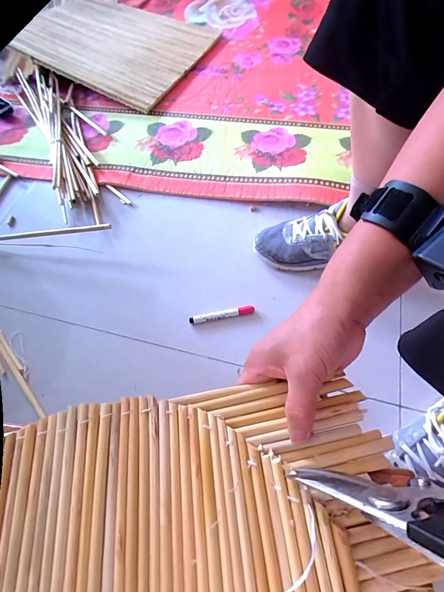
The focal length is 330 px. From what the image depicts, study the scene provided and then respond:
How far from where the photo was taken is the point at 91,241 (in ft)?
2.056

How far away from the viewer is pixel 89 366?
20.60 inches

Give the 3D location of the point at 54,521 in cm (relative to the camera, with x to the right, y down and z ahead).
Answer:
(-10.7, 14.5, 21.0)

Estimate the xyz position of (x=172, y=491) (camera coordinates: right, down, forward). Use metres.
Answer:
(-0.033, 0.132, 0.221)

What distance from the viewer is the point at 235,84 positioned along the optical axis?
0.864 meters

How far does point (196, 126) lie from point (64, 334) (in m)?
0.566

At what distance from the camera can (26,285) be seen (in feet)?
1.953

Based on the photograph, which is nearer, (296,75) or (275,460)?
(275,460)

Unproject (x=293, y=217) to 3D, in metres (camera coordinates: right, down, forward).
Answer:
(0.145, -0.160, 0.665)

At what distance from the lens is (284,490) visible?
0.714ft

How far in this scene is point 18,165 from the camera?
0.750m

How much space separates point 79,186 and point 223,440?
2.023 feet

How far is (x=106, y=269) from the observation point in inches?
23.81

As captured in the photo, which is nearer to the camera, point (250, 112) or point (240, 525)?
point (240, 525)

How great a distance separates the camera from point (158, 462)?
0.230 metres

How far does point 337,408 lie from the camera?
254 millimetres

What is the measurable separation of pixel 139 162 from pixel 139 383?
0.492 metres

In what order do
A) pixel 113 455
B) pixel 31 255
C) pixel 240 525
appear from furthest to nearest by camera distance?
pixel 31 255, pixel 113 455, pixel 240 525

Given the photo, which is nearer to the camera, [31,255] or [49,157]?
[31,255]

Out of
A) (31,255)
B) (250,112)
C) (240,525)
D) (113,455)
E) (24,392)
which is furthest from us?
(250,112)

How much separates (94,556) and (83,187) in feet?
2.129

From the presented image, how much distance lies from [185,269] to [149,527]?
1.479ft

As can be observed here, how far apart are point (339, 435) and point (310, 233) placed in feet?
1.235
